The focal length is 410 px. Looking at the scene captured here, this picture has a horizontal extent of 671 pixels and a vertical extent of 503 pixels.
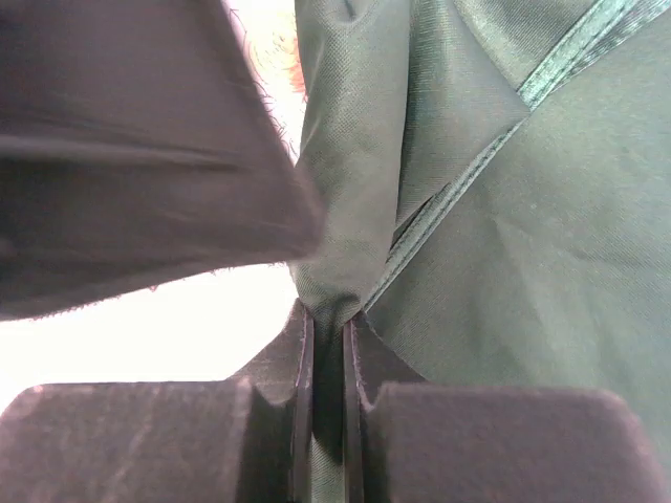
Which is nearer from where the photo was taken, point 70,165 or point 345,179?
point 70,165

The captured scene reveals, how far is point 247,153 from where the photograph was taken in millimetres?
84

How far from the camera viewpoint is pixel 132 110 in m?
0.068

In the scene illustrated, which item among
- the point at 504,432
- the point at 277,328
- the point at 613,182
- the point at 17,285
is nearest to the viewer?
the point at 504,432

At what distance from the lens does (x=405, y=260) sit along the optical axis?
136mm

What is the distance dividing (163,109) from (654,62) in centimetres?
12.7

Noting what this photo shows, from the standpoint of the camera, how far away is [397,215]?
13.1cm

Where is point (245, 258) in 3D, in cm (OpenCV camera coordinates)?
(-2.1, 0.0, 9.5)

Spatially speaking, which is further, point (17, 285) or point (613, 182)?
point (613, 182)

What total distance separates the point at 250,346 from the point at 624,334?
132mm

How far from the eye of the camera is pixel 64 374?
0.682 feet

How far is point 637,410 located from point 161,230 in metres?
0.147

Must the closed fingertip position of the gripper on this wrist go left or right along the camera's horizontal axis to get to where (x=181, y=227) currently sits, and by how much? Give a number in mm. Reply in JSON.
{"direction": "left", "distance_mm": 29}

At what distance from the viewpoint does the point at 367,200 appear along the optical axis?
119mm

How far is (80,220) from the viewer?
0.229ft

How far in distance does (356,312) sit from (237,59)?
0.080 meters

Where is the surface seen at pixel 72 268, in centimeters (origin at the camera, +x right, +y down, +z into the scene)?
(-4.3, 0.2, 6.6)

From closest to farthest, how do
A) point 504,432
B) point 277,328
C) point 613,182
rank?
point 504,432
point 613,182
point 277,328

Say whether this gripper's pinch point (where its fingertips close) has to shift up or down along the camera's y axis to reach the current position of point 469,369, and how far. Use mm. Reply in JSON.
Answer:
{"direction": "down", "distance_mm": 18}

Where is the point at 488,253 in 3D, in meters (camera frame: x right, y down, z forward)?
(0.047, -0.001, 0.128)

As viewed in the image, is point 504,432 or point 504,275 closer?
point 504,432

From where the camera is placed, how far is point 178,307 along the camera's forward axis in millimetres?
179

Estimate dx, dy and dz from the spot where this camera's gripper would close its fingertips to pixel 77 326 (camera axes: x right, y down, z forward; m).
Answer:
(-0.126, 0.015, 0.051)

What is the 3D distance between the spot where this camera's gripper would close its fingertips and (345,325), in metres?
0.032

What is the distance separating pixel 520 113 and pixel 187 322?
0.151m

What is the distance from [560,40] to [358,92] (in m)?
0.059

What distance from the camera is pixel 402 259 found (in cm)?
13.6
